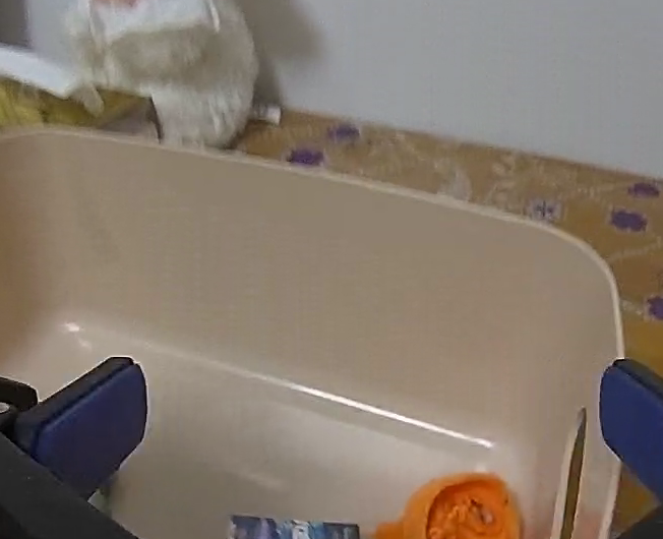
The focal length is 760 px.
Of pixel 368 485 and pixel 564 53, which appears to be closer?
pixel 368 485

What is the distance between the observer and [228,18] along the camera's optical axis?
1.827 ft

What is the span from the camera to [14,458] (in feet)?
0.270

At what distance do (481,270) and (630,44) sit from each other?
1.068ft

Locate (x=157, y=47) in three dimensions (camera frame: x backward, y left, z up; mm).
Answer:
(-515, 126, 156)

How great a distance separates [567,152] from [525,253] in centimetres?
33.3

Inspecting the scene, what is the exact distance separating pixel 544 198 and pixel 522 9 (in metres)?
0.148

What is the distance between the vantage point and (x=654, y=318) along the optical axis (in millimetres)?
431

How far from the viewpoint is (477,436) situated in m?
0.344

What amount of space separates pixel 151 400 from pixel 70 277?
8.0 centimetres

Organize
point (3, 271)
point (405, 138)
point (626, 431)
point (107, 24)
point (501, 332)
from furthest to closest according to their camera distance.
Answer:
point (405, 138), point (107, 24), point (3, 271), point (501, 332), point (626, 431)

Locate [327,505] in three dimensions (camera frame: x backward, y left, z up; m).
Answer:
(-0.319, 0.003, -0.103)

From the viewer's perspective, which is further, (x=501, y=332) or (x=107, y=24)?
(x=107, y=24)

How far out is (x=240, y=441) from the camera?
0.348 metres

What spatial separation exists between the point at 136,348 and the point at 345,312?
12.1 cm

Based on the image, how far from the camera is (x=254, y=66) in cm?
60.1

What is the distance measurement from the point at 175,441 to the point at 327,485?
74mm

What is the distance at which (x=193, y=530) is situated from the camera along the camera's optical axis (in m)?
0.306

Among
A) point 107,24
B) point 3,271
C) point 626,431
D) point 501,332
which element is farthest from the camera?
point 107,24

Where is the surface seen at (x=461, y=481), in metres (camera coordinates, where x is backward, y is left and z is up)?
(-0.293, -0.051, -0.086)

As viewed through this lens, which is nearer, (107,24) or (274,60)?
(107,24)

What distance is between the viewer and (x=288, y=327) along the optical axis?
361mm

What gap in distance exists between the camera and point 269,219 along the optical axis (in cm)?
33.4
